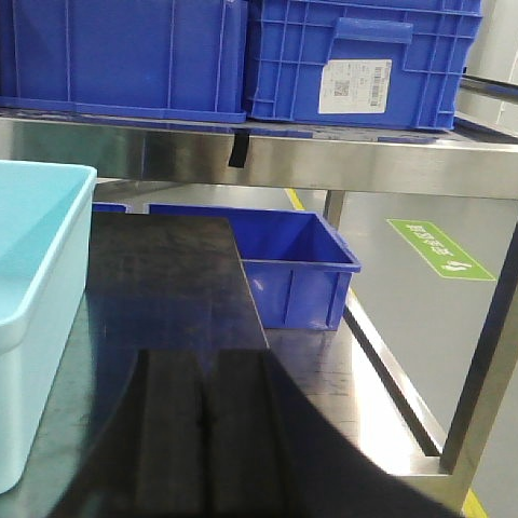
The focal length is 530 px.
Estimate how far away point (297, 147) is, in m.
0.596
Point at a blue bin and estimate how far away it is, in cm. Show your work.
Position in the image: (379, 64)
Endpoints: (247, 64), (464, 64)
Apparent size = 464 − 247 = 217 px
Actual size ≈ 30.1 cm
Distance from the camera = focal length × actual size / apparent size = 530 × 30.1 / 217 = 73.5 cm
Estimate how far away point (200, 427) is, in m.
0.088
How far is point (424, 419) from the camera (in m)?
0.970
